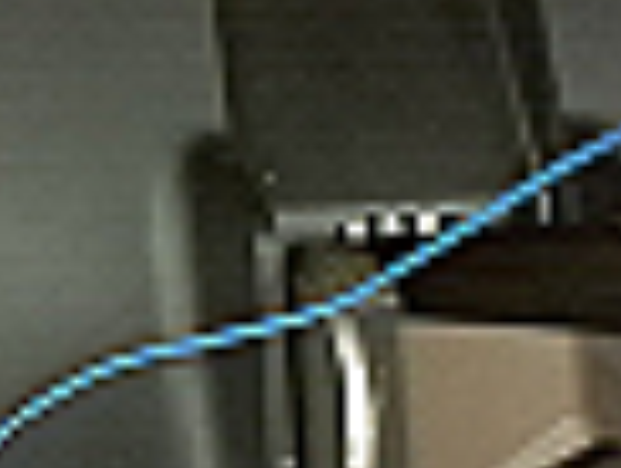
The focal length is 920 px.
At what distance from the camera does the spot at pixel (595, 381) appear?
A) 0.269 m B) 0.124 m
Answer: A)
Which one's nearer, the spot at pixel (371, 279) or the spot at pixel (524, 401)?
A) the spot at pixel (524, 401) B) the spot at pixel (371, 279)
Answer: A)
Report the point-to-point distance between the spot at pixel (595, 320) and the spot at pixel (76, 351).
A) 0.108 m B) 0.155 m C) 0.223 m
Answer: C)
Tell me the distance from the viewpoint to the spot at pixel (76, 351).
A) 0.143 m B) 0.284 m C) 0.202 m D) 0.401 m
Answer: D)
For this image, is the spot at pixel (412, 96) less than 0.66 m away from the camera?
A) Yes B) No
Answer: A)
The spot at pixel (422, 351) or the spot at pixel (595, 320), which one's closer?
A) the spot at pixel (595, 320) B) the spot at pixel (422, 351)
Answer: A)
